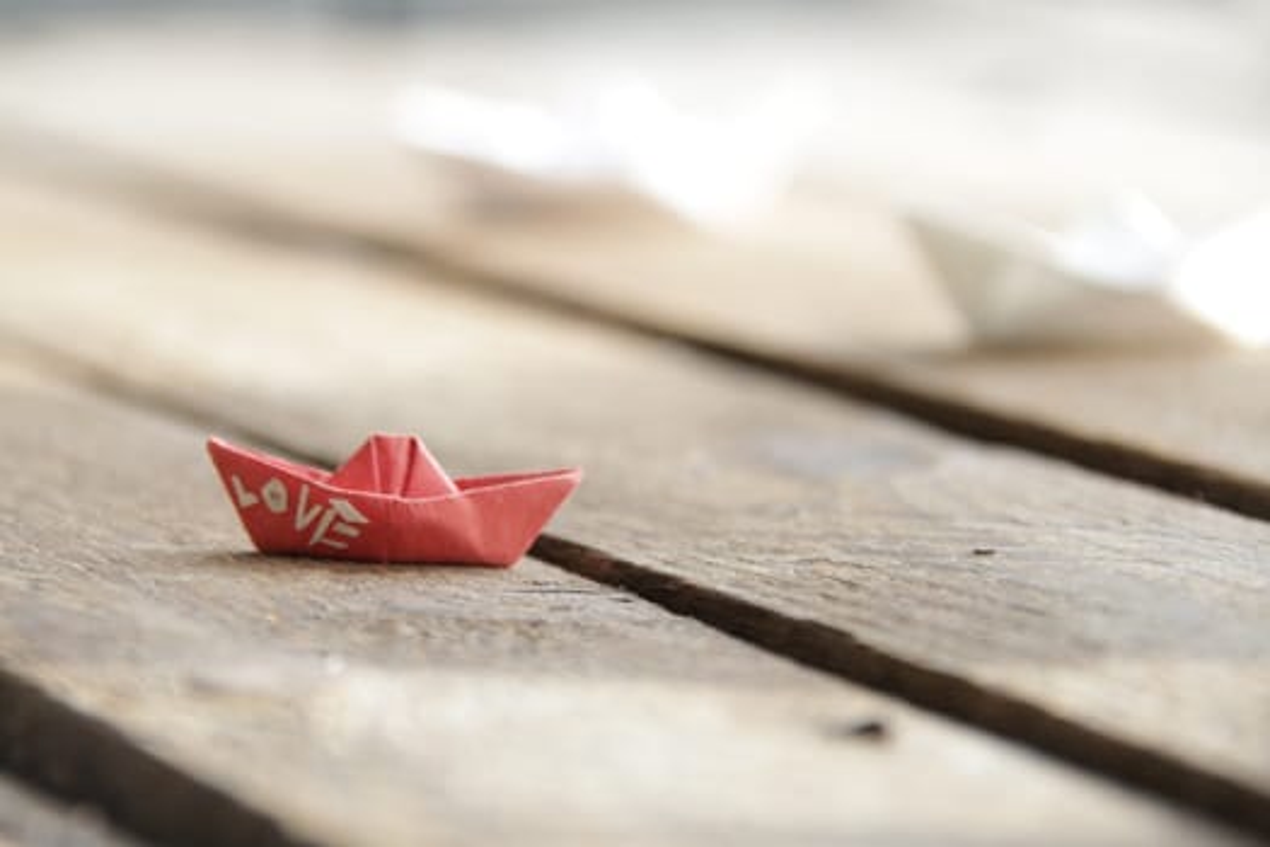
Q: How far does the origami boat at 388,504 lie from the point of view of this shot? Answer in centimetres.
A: 55.3
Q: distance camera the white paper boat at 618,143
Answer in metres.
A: 0.878
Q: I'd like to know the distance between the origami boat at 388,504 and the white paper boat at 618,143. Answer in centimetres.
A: 33.6
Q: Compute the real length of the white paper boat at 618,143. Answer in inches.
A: 3.9
